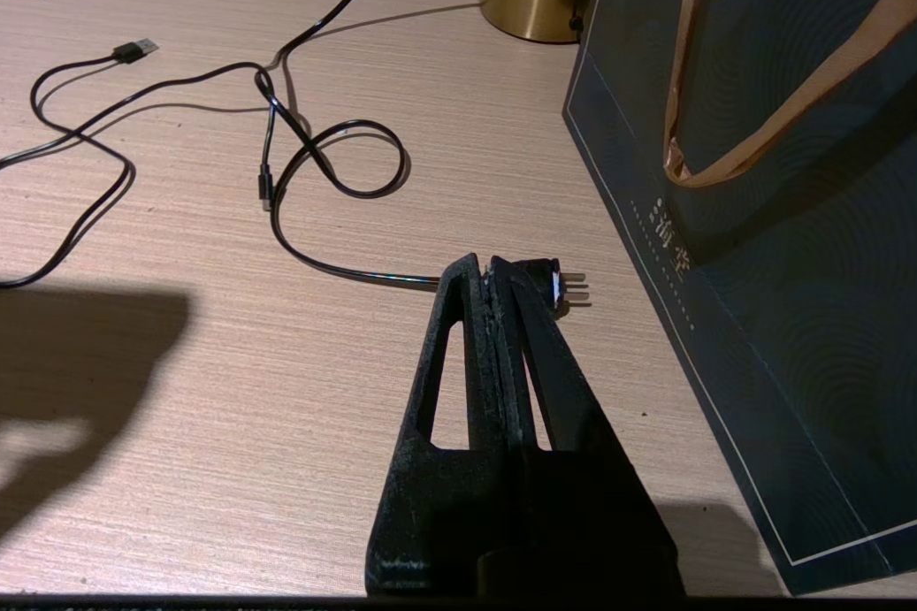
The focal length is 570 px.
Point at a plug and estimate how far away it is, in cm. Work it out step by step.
Location: (133, 50)
Endpoints: (115, 59), (154, 43)
Apparent span = √((154 - 115)² + (59 - 43)²) = 42 px
Actual span ≈ 3.2 cm
Distance from the camera = focal length · actual span / apparent span = 570 · 3.2 / 42 = 43.4 cm
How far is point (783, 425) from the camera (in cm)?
22.8
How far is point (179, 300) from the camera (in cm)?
31.1
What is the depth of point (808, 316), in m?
0.21
